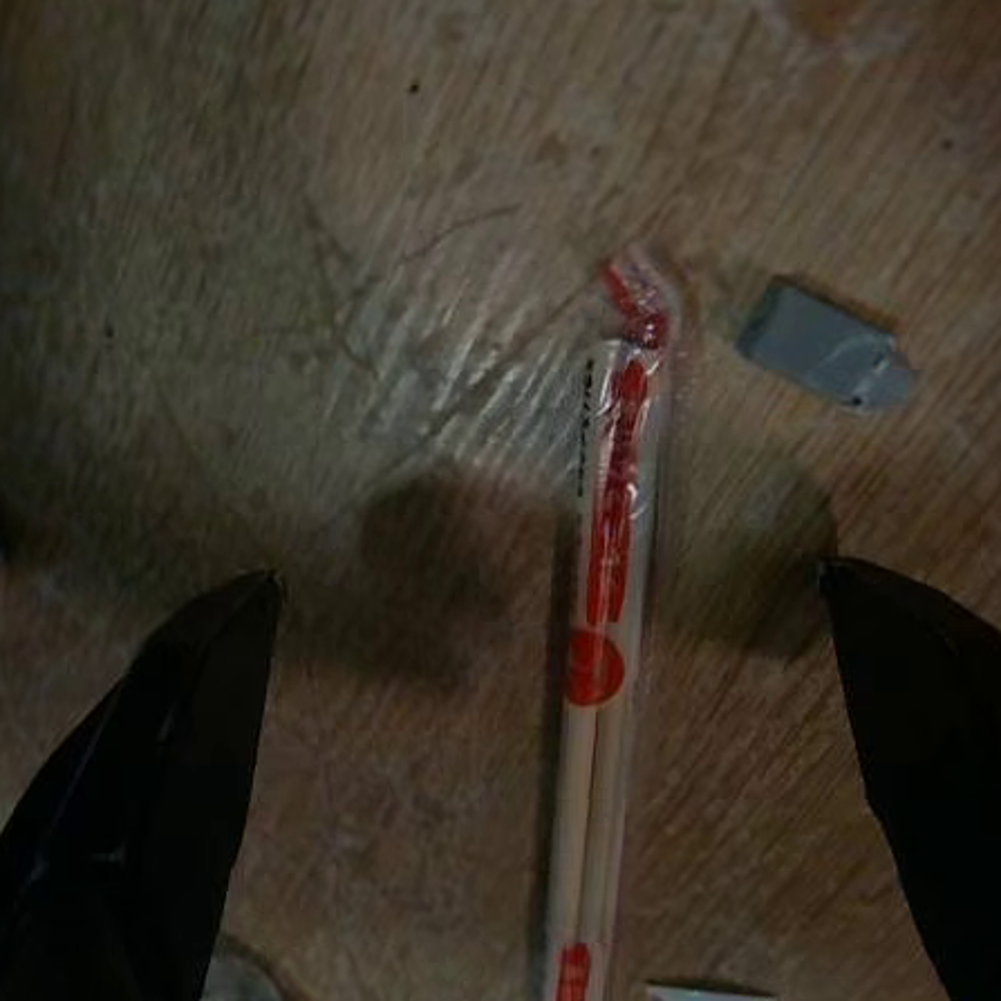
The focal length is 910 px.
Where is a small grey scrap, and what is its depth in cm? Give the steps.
Position in the image: (820, 343)
Edge pixels: (751, 311), (910, 388)
Apparent span = √((910 − 751)² + (388 − 311)²) = 177 px
True span ≈ 1.9 cm
Distance = focal length × true span ÷ apparent span = 910 × 1.9 ÷ 177 = 9.8 cm
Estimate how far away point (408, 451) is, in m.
0.115
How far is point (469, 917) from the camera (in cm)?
13.8
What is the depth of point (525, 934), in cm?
13.7
